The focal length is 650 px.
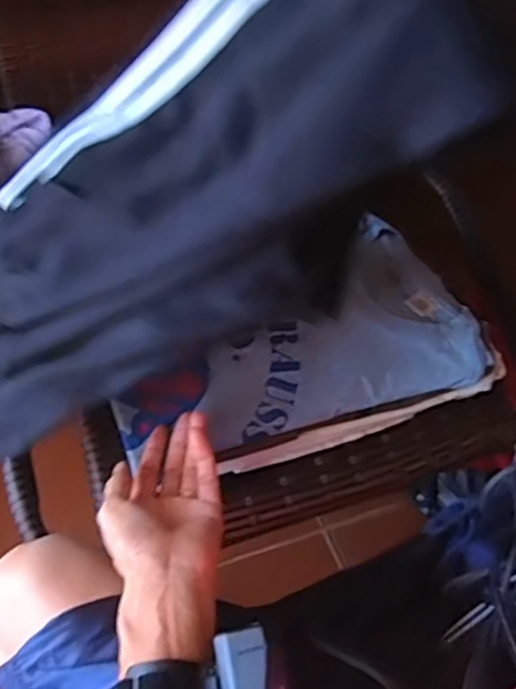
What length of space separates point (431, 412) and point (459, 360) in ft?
0.25

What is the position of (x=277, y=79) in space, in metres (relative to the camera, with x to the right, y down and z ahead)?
(0.013, -0.175, 0.415)

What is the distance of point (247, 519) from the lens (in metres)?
0.60

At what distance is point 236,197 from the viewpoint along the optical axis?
407 millimetres

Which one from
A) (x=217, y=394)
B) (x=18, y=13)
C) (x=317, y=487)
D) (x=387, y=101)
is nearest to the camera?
(x=387, y=101)

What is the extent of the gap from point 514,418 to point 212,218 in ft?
1.40

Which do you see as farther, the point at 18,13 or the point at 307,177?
the point at 18,13

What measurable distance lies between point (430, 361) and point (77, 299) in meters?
0.34

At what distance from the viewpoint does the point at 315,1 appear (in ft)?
1.35

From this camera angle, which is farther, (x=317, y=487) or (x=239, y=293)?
(x=317, y=487)

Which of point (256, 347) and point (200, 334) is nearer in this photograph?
point (200, 334)

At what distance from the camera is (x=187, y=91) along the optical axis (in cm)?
46.8

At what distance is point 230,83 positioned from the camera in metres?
0.44

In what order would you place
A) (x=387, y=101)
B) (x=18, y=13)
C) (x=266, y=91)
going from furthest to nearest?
(x=18, y=13) → (x=266, y=91) → (x=387, y=101)

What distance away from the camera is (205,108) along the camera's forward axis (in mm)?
447

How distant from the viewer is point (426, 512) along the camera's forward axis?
3.014 feet

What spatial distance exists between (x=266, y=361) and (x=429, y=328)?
16.3cm

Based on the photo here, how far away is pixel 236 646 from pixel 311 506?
27.2 centimetres

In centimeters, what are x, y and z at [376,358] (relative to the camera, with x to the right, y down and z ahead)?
(11.1, 1.3, 61.2)

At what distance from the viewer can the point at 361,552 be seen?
0.94 metres

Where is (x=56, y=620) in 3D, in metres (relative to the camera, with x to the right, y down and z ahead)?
(-0.143, 0.194, 0.466)

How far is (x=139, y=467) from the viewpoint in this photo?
521 millimetres

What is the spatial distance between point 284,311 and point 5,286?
203 millimetres
